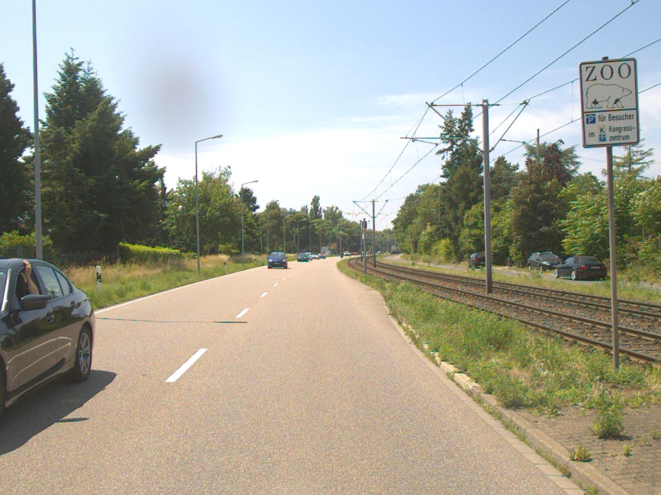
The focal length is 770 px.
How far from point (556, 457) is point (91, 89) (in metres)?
57.7

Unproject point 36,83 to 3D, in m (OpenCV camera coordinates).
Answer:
(-7.30, -3.90, 18.86)

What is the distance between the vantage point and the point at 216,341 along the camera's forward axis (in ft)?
44.5

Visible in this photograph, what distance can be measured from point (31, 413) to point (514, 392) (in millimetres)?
4563

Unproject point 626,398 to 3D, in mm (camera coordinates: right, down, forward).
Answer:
(2788, 1364, 7266)

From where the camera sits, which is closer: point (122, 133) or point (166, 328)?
point (166, 328)

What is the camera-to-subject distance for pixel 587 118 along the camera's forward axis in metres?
8.26

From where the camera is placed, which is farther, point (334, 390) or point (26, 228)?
point (26, 228)

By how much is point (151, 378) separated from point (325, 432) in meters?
3.48

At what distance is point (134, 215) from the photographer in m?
59.5

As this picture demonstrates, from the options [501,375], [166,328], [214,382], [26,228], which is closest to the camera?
[501,375]

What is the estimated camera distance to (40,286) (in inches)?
344

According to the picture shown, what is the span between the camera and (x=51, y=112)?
190 feet

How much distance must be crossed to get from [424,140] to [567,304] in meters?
9.15

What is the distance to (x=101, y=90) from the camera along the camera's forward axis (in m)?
65.6

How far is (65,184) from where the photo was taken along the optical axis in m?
55.3

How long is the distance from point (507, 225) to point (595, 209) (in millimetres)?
21046

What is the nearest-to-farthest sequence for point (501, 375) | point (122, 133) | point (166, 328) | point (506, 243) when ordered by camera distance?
point (501, 375), point (166, 328), point (122, 133), point (506, 243)

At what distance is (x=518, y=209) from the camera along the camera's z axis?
65.6 m

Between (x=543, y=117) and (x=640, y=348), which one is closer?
(x=543, y=117)

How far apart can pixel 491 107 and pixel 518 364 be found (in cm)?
2265

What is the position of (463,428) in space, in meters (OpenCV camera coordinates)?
(1.20, 1.55, 6.92)

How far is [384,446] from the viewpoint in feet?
20.5
